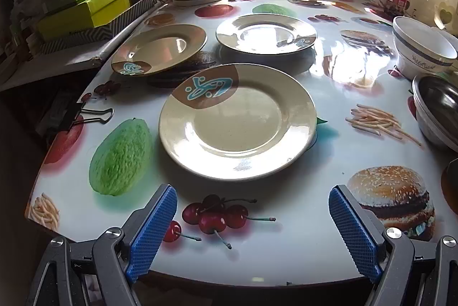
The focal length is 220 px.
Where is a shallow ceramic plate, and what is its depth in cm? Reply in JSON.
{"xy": [235, 121], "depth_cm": 20.8}
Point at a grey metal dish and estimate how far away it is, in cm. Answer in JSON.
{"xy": [432, 97], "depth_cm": 21.2}
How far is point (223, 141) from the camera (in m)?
0.193
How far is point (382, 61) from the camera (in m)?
0.287
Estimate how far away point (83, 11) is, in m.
0.319
